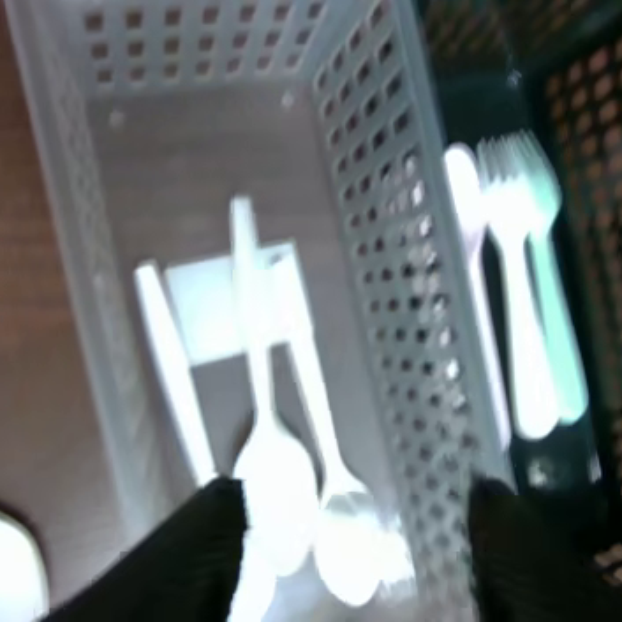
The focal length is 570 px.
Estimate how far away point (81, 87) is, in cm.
22.7
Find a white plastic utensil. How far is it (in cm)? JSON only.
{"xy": [515, 217], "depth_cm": 29.2}
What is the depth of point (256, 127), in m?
0.269
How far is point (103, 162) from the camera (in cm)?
24.7
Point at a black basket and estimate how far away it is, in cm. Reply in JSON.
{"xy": [550, 57], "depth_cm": 28.2}
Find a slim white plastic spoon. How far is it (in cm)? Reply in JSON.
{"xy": [194, 436], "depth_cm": 25.4}
